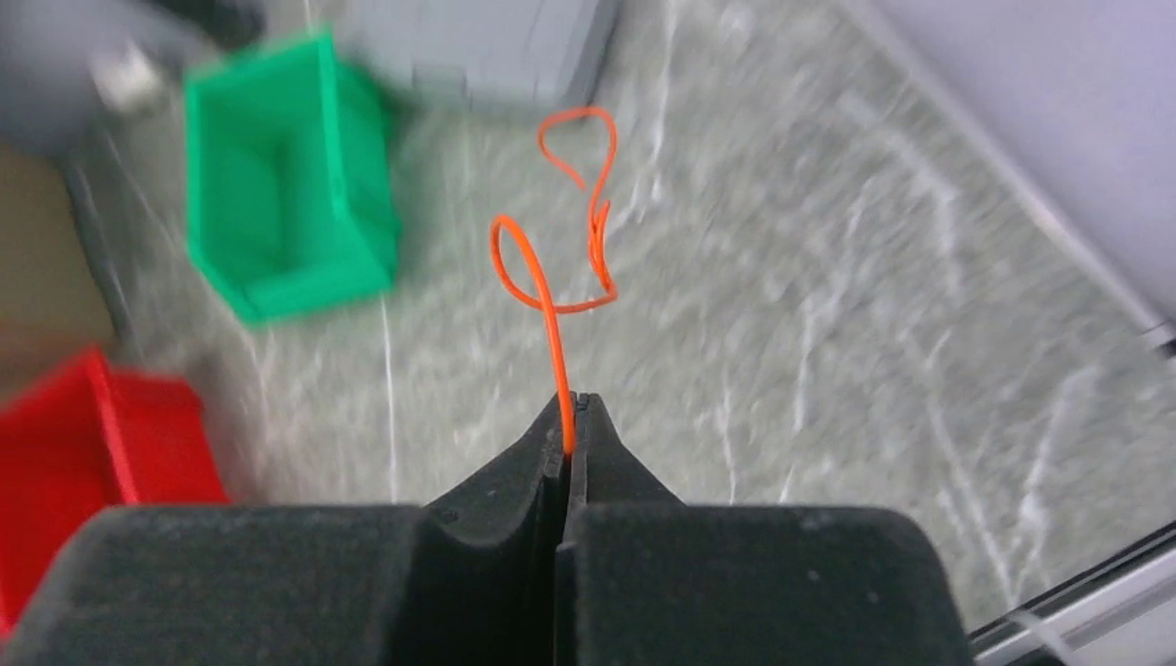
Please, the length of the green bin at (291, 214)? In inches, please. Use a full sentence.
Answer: The longest measurement of the green bin at (291, 214) is around 7.3 in.
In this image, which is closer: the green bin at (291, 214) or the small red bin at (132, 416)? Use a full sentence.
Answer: Between the green bin at (291, 214) and the small red bin at (132, 416), the lens is nearest to the small red bin.
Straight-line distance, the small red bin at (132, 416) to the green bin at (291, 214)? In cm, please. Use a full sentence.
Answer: distance from the small red bin at (132, 416) to the green bin at (291, 214) is roughly 18.5 cm
